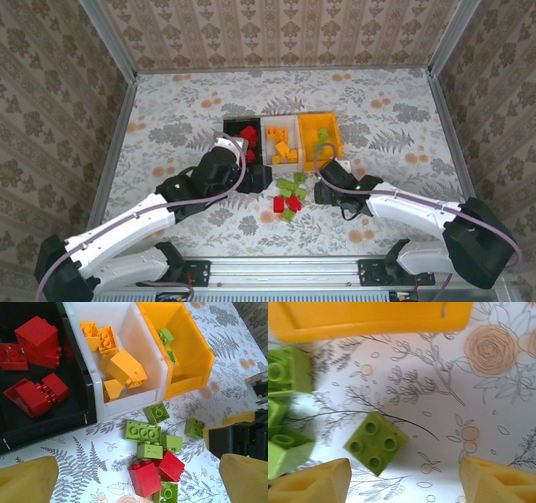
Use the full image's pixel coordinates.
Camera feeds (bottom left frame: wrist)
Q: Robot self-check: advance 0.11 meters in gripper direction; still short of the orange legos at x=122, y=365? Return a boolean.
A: True
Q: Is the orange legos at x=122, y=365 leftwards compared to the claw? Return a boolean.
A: True
